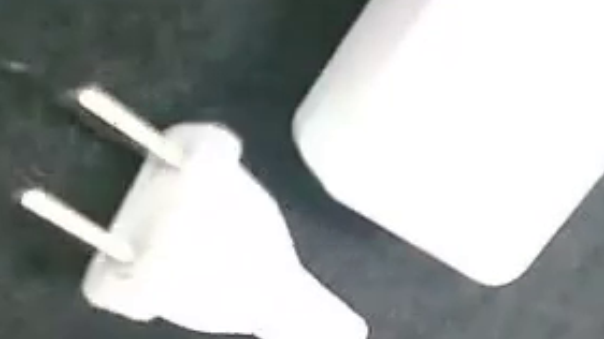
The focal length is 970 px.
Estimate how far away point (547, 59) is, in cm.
10.8
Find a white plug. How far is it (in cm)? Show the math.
Pixel: (196, 249)
Edge pixels: (176, 323), (233, 134)
Size in pixels = √((233 - 176)² + (323 - 134)²) = 197 px
Real size ≈ 2.4 cm
Distance from the camera = focal length × real size / size in pixels = 970 × 2.4 / 197 = 11.8 cm
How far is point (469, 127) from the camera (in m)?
0.110
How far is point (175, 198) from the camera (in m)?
0.112
